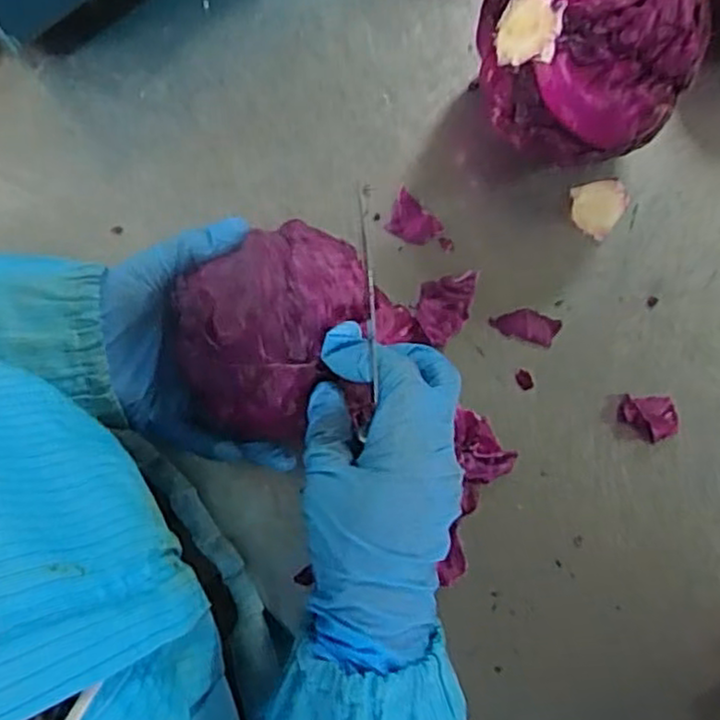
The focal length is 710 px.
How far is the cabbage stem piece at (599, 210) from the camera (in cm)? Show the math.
Edge pixels: (599, 180), (599, 241)
Actual size ≈ 4.0 cm
Size in the image = 241 - 180 = 61 px
Depth = focal length * actual size / size in the image = 710 * 4.0 / 61 = 46.6 cm
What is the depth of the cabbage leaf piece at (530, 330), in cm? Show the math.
Edge pixels: (490, 318), (555, 336)
Actual size ≈ 4.3 cm
Size in the image = sqrt((555 - 490)^2 + (336 - 318)^2) = 67 px
Depth = focal length * actual size / size in the image = 710 * 4.3 / 67 = 45.6 cm
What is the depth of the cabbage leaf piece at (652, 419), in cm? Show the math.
Edge pixels: (618, 418), (679, 418)
Actual size ≈ 3.7 cm
Size in the image = 679 - 618 = 61 px
Depth = focal length * actual size / size in the image = 710 * 3.7 / 61 = 43.1 cm
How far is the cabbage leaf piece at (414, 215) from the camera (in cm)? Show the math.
Edge pixels: (397, 195), (440, 236)
Actual size ≈ 3.9 cm
Size in the image = sqrt((440 - 397)^2 + (236 - 195)^2) = 59 px
Depth = focal length * actual size / size in the image = 710 * 3.9 / 59 = 46.9 cm
